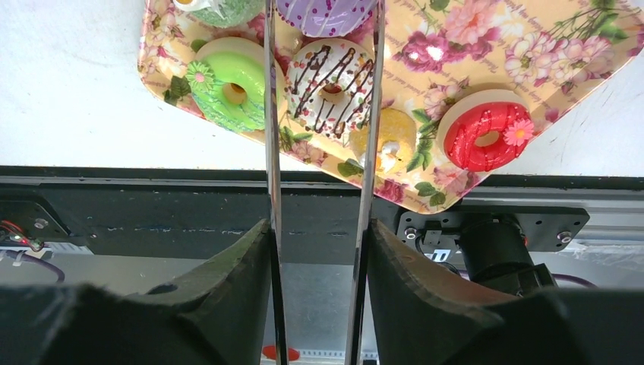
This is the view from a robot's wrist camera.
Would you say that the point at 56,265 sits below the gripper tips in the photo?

Yes.

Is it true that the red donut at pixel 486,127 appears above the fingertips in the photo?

Yes.

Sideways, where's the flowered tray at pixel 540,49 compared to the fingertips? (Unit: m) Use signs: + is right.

0.154

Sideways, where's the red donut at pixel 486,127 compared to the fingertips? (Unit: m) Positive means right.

0.120

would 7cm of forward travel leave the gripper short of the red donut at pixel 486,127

Yes.

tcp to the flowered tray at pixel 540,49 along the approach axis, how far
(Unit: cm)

13.7

